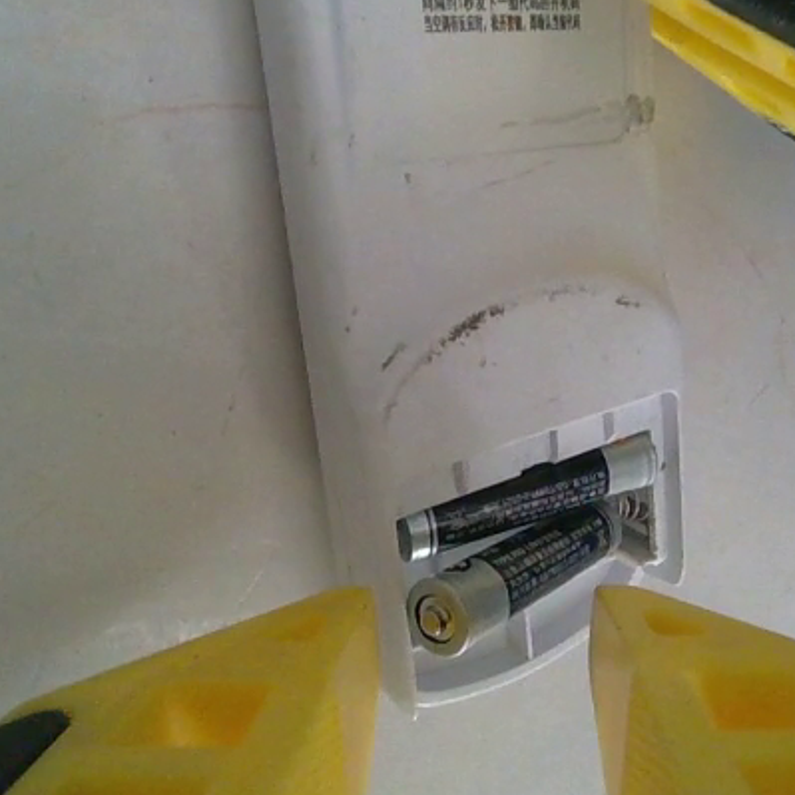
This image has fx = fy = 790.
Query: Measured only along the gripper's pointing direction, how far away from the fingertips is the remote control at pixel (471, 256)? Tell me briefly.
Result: Around 0.023 m forward.
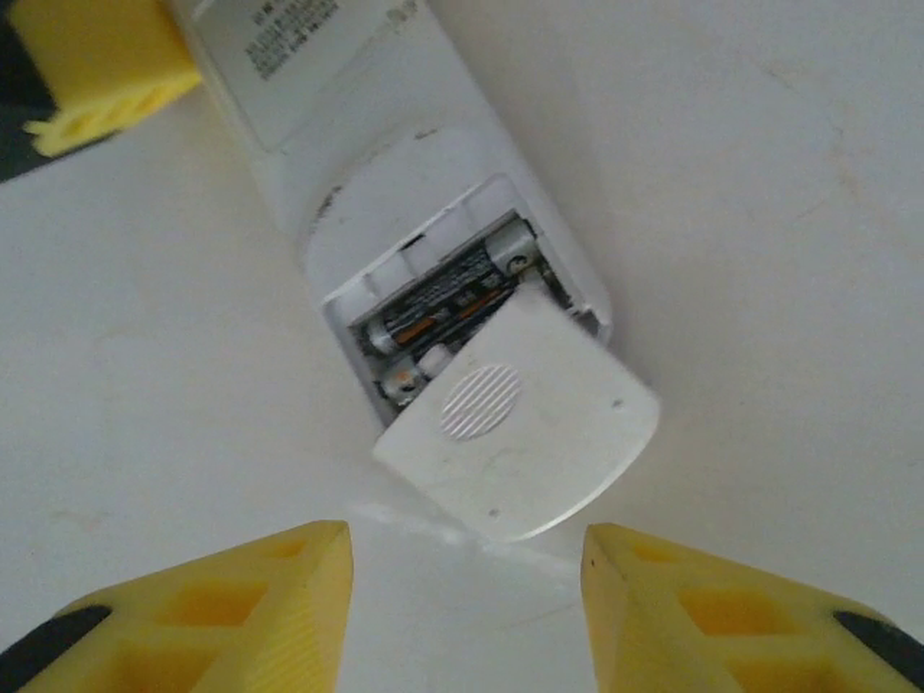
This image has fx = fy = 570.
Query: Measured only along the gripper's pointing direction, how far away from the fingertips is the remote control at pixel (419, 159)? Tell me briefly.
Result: Around 0.048 m forward.
